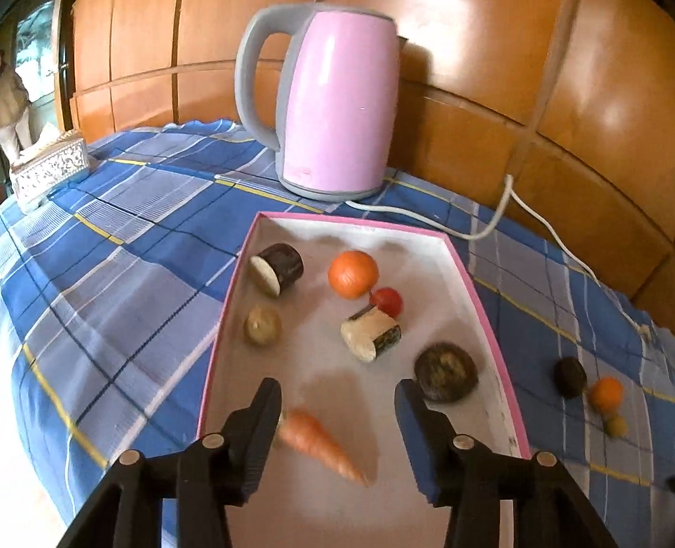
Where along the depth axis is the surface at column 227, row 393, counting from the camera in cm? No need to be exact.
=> 16
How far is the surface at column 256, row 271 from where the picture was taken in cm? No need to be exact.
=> 22
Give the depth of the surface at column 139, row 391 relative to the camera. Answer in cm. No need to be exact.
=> 15
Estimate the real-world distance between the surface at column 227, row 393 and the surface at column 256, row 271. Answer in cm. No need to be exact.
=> 9
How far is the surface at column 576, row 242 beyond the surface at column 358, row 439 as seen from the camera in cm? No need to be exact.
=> 25
